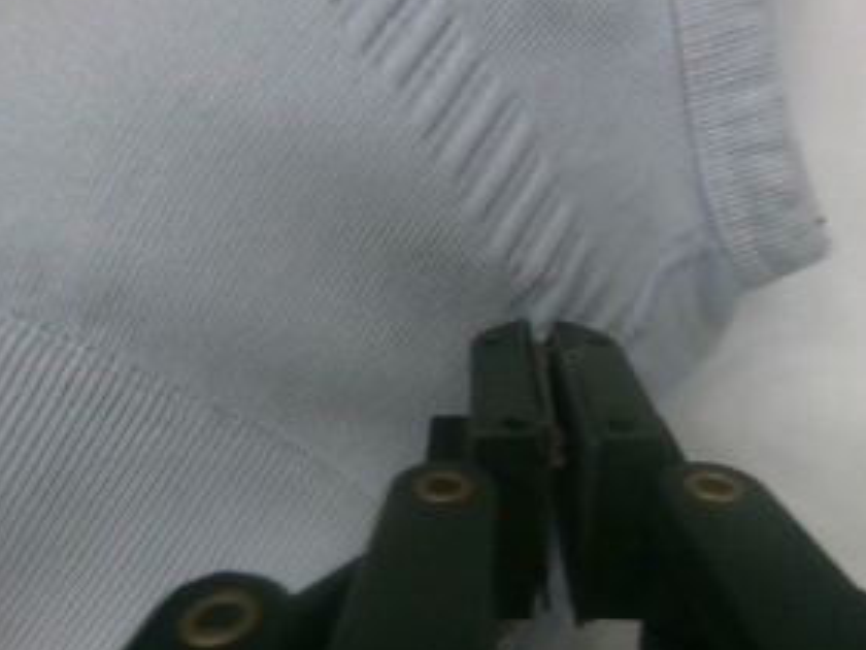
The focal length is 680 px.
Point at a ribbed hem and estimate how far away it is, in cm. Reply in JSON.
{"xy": [753, 171], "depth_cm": 13.5}
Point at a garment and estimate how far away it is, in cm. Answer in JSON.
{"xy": [196, 193], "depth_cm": 9.7}
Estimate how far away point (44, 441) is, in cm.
9.1
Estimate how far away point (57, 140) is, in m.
0.09
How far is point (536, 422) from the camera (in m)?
0.08
